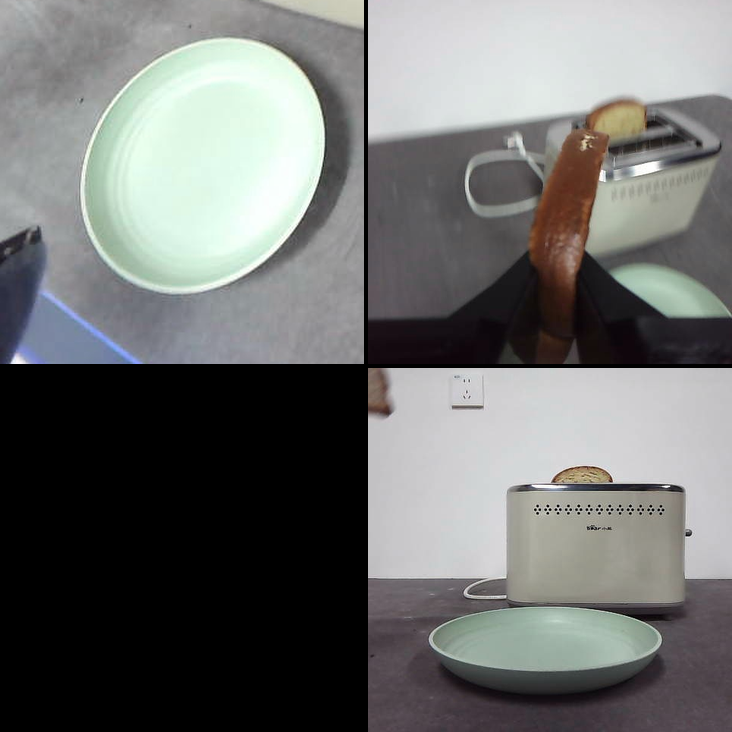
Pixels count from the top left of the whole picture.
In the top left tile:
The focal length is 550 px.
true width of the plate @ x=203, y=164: 20 cm
